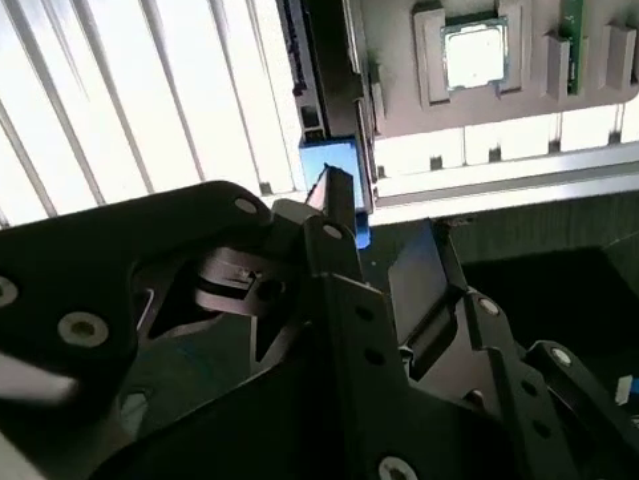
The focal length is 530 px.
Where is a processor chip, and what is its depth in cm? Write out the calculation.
Pixel: (472, 47)
Edges: (472, 22), (481, 86)
Size in the image = √((481 − 472)² + (86 − 22)²) = 65 px
True size ≈ 3.5 cm
Depth = focal length × true size ÷ size in the image = 530 × 3.5 ÷ 65 = 28.5 cm
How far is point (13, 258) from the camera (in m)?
0.071
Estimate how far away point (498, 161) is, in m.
0.358
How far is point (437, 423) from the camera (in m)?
0.080
